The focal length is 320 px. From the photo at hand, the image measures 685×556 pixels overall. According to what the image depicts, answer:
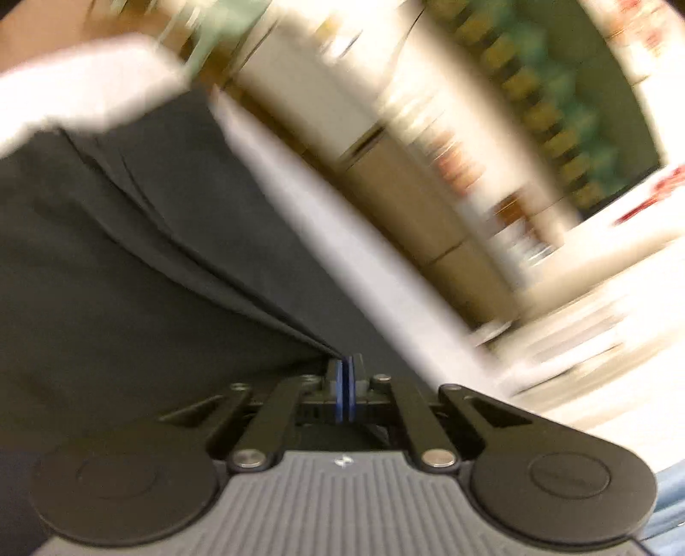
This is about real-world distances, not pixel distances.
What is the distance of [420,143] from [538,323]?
1261 millimetres

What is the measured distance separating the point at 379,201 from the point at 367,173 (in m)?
0.129

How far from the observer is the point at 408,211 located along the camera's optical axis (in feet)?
4.189

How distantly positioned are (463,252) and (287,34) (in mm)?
1183

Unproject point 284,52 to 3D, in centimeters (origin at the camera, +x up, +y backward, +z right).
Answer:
(92.7, -96.9, -24.1)

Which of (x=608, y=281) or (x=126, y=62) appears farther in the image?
(x=608, y=281)

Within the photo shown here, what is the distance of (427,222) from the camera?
128.5 centimetres

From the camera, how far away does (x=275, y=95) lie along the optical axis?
1089 mm

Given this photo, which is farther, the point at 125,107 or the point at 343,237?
the point at 343,237

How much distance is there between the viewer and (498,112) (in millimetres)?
1200

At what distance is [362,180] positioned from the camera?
123.9 cm

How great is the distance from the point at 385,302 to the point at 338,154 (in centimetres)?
95.5

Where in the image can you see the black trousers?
[128,256]

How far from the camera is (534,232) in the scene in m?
1.469

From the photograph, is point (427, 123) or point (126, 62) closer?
point (126, 62)

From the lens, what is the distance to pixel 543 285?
67.49 inches

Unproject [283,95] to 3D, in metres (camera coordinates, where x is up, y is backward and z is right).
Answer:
(0.781, -1.084, -0.251)

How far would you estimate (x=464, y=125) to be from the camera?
129.1cm
